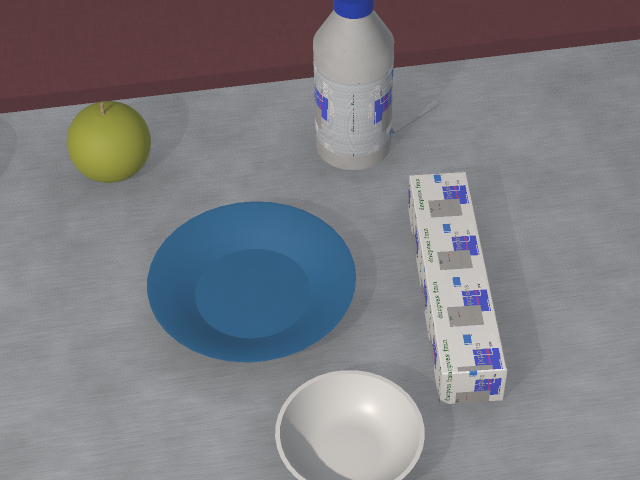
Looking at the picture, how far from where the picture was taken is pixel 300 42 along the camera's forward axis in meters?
2.40

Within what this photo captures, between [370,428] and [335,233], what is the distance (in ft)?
0.53

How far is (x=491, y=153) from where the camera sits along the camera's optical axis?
1.00m

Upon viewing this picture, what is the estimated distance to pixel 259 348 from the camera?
0.86 m

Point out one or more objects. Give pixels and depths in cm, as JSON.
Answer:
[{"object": "bottle", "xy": [353, 86], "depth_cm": 92.9}, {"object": "plate", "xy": [251, 281], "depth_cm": 91.6}]

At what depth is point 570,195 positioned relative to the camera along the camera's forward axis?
0.97m

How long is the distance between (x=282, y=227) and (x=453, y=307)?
15.5cm

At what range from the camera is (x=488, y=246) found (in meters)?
0.94

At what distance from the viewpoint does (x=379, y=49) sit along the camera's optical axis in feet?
3.01

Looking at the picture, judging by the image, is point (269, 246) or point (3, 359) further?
point (269, 246)

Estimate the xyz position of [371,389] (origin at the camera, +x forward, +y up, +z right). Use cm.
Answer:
(83.2, -9.9, 3.4)

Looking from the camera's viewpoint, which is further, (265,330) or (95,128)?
(95,128)

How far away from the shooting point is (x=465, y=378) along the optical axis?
82.5cm

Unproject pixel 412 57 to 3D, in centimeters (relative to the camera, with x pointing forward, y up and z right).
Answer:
(236.3, 34.3, 17.4)

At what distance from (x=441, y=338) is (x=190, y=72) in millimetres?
1588

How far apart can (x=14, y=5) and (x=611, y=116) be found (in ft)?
5.66

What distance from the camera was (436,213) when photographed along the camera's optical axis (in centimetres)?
91.3

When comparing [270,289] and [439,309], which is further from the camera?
[270,289]
